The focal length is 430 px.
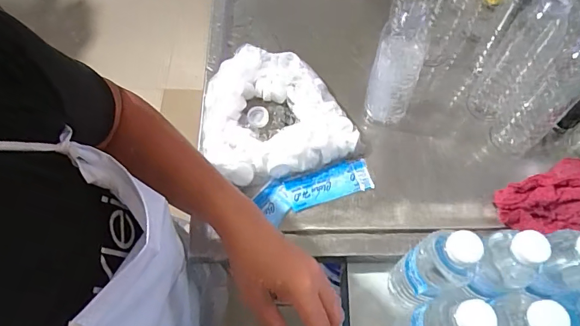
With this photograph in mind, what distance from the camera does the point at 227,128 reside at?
0.618 metres

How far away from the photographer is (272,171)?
1.900 feet

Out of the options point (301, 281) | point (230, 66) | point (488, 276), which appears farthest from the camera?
point (230, 66)

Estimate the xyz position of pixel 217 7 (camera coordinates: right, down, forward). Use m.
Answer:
(-0.131, -0.278, 0.767)

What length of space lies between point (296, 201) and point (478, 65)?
14.42 inches

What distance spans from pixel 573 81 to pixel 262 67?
1.387 ft

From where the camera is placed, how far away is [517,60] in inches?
22.71

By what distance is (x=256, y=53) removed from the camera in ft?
2.155

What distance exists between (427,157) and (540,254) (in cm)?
26.1

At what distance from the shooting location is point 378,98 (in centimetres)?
59.4

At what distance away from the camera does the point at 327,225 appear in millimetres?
576

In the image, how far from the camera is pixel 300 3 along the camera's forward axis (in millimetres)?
1549

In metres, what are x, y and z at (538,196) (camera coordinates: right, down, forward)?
(0.323, 0.044, 0.558)

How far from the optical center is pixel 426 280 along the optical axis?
461 mm

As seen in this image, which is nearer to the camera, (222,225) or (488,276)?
(222,225)

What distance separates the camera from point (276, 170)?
1.896 ft

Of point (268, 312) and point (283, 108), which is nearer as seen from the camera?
point (268, 312)

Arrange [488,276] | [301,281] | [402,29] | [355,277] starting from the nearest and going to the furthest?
[301,281] < [488,276] < [402,29] < [355,277]

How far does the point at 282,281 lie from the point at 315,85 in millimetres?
361

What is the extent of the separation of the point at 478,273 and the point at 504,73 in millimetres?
308

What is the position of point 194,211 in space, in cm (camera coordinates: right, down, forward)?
(-9.6, 4.8, 43.0)

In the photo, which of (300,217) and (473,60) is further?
(473,60)

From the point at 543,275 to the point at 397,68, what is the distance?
282mm
